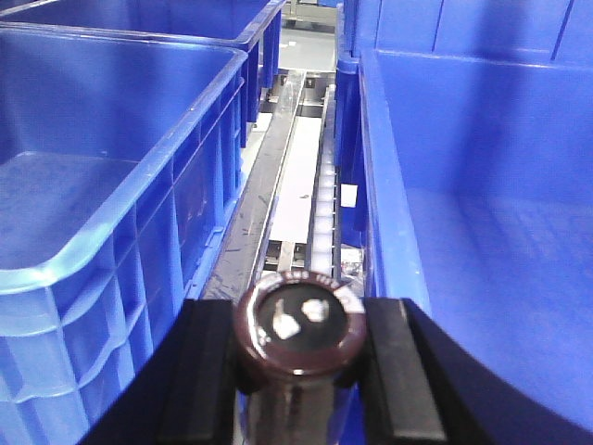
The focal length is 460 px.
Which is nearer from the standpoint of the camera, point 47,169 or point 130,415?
point 130,415

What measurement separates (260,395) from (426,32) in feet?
1.580

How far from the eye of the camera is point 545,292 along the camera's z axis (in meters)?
0.426

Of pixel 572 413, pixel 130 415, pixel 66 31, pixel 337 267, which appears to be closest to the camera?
pixel 130 415

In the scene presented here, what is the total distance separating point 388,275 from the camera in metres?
0.184

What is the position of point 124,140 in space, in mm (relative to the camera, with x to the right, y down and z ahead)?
(-218, -85, 594)

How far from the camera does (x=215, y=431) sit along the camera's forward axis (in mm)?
71

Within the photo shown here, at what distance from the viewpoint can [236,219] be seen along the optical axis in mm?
513

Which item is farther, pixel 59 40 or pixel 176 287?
pixel 59 40

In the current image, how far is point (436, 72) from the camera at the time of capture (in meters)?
0.503

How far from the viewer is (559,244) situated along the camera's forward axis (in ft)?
1.596

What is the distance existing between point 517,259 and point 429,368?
0.426m

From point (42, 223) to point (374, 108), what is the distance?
0.358 metres

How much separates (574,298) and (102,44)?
55.1 centimetres

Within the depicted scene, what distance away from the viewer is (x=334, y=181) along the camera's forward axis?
584mm

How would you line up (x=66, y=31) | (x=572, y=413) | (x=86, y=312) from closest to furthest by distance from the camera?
(x=86, y=312) < (x=572, y=413) < (x=66, y=31)

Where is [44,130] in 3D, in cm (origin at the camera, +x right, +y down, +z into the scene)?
(-31.4, -9.6, 58.8)

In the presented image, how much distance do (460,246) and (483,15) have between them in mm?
238

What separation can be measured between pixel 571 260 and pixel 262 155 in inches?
14.73

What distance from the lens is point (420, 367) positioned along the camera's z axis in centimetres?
8.7

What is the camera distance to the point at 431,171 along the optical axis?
54.9 cm

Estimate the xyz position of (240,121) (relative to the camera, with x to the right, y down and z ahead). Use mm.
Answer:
(-63, -95, 521)
